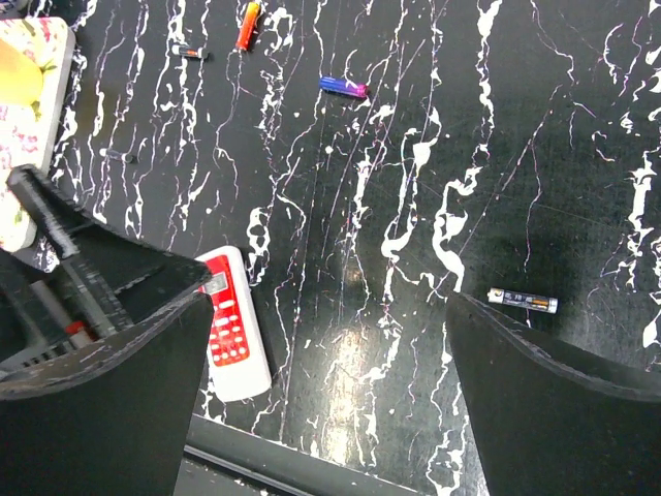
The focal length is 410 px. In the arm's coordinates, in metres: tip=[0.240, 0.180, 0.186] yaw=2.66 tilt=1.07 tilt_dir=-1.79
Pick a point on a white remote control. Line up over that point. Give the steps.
White remote control: pixel (240, 372)
Where the gripper would land: (432, 305)
Offset right in the picture ≈ -0.163 m
Offset up in the picture ≈ -0.055 m
Picture right, in the arm's axes = (cos(yaw), sin(yaw)) = (cos(2.66), sin(2.66)) = (-0.886, 0.463)
Picture up, in the arm's axes = (-sin(yaw), cos(yaw)) = (-0.463, -0.886)
Move = offset right × picture right + offset up × picture up = -0.163 × (-0.886, 0.463) + (-0.055) × (-0.463, -0.886) = (0.170, -0.027) m
Goal = tip + move = (0.240, 0.180) + (0.170, -0.027) = (0.410, 0.153) m
Length of the move = √(0.170² + (-0.027)²) = 0.172 m
Lined up already (within 0.02 m)? 0.172 ≥ 0.02, so no
